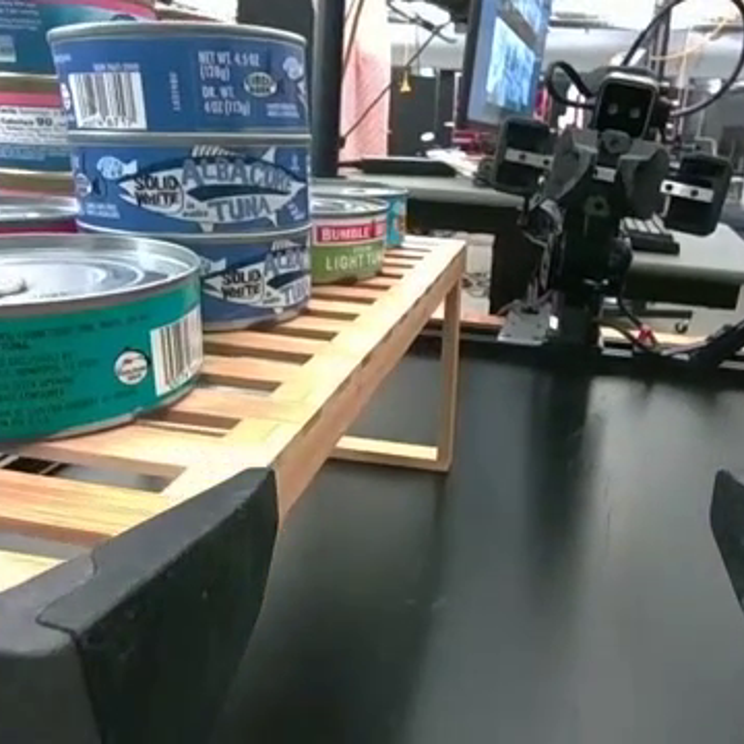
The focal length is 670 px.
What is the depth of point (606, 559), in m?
0.41
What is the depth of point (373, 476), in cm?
48.9
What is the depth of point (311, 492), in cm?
46.4
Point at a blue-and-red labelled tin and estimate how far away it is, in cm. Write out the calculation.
Location: (180, 75)
Edges: (60, 78), (304, 78)
Span in the image = 304 - 60 = 244 px
Real span: about 7.6 cm
Depth = focal length * real span / span in the image = 670 * 7.6 / 244 = 20.9 cm
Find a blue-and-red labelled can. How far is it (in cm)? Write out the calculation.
Location: (168, 184)
Edges: (74, 182), (307, 187)
Span in the image = sqrt((307 - 74)^2 + (187 - 182)^2) = 233 px
Real span: about 7.7 cm
Depth = focal length * real span / span in the image = 670 * 7.7 / 233 = 22.1 cm
